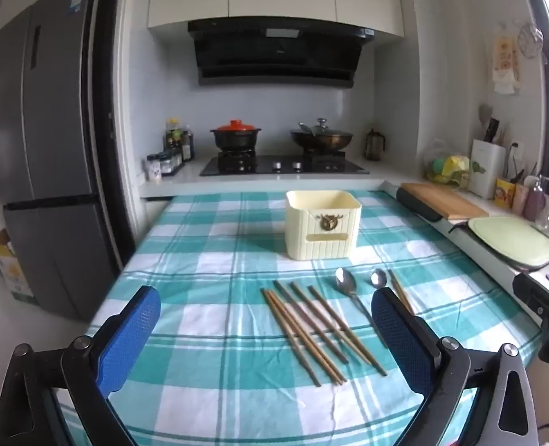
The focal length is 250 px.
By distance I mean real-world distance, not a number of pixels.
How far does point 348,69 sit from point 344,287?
1.26 metres

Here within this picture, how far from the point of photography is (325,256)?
0.57m

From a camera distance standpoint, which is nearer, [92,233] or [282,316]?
[282,316]

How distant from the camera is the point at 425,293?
44.5 cm

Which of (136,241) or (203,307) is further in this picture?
(136,241)

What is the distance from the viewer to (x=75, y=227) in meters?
0.89

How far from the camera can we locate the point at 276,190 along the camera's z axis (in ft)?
3.21

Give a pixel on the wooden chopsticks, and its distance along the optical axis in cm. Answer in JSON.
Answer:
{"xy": [333, 346], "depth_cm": 34.6}

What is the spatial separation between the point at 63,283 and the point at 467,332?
5.472 feet

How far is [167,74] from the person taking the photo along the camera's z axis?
3.908ft

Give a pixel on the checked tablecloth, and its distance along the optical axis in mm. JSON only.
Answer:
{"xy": [201, 265], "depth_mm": 546}

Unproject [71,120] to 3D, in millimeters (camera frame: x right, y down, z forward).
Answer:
(-811, -409, 704)

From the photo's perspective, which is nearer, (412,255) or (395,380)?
(395,380)

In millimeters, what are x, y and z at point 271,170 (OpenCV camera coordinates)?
(-12, -229, 1098)

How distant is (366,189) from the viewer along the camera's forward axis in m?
1.02

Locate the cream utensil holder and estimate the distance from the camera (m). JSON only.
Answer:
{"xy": [321, 224], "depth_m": 0.535}

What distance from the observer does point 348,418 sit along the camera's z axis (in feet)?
0.76

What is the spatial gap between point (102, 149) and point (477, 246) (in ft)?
4.11

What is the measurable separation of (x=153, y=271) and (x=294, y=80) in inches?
48.33

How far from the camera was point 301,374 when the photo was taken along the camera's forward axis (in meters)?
0.30
